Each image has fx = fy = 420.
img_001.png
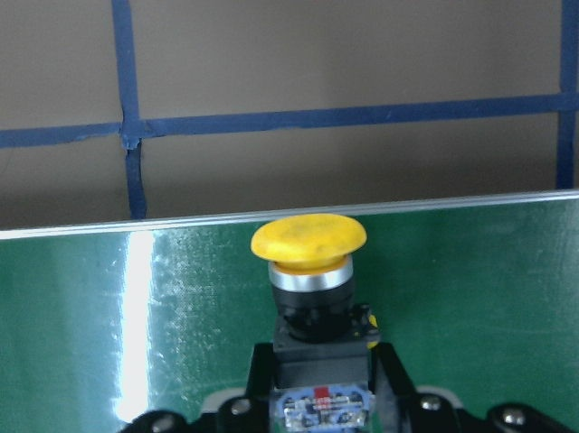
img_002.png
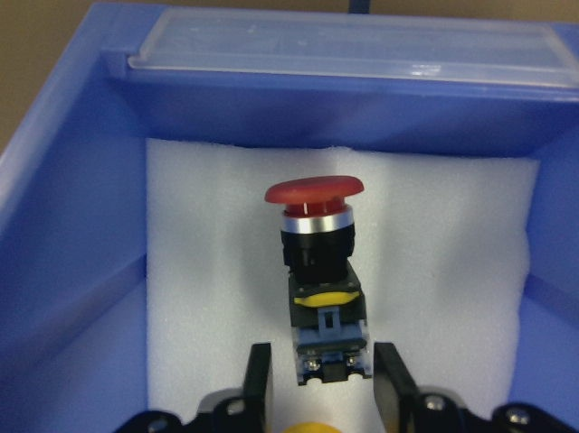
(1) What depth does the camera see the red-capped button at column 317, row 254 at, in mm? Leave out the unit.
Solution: 159
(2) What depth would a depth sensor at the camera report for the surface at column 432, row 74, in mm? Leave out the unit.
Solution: 146
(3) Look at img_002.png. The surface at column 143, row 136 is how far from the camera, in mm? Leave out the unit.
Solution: 183
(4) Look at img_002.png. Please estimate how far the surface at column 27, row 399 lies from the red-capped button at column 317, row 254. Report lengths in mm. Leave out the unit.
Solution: 101
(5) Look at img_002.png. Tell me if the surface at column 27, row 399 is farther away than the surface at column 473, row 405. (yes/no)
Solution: No
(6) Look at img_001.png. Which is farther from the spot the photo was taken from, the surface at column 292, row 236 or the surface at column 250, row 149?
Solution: surface at column 250, row 149
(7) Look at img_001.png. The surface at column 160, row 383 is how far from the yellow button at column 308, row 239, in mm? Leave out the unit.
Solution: 98
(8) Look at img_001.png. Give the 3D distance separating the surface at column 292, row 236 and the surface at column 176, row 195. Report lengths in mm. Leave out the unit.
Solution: 116
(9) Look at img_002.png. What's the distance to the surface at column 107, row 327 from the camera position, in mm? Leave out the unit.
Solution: 164
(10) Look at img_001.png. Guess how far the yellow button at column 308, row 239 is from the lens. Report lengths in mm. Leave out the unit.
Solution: 143
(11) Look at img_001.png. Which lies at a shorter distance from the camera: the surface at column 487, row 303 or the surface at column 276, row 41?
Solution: surface at column 487, row 303
